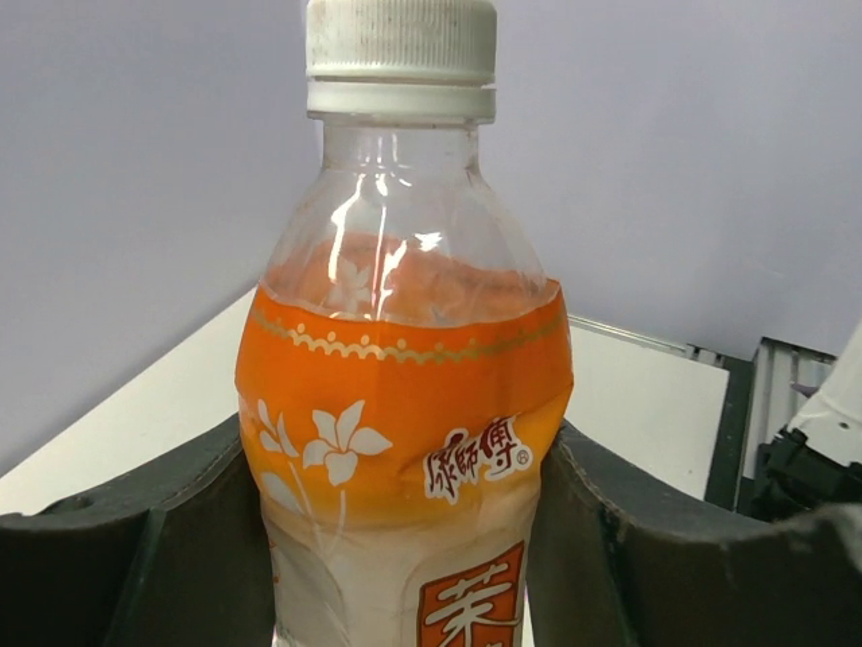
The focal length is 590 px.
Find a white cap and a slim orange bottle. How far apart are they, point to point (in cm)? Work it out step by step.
White cap: at (400, 53), depth ≈ 7.9 cm
Slim orange bottle: at (404, 376), depth ≈ 7.9 cm
Difference in the image plane ≈ 4.4 cm
Depth difference = 7.9 − 7.9 = 0.0 cm
Straight-line distance = √(difference in the image plane² + depth difference²) = √(4.4² + 0.0²) = 4.4 cm
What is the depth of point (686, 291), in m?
0.814
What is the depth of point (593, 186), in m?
0.799
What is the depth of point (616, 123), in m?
0.738
